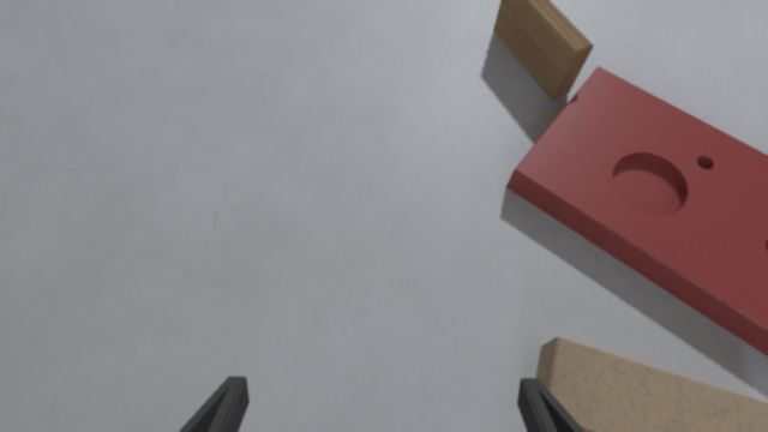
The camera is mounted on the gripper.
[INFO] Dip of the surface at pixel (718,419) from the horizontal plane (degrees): 0 deg
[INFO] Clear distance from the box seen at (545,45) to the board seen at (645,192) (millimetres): 4 millimetres
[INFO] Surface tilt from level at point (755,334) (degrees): 90 deg
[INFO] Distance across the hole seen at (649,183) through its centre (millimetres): 30 millimetres
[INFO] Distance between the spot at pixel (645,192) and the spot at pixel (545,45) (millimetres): 79 millimetres
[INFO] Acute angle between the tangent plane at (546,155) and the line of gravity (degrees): 90 deg
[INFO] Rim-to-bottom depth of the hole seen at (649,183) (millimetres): 5 millimetres
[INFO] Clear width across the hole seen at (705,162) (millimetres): 7 millimetres
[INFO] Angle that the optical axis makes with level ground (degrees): 64 deg
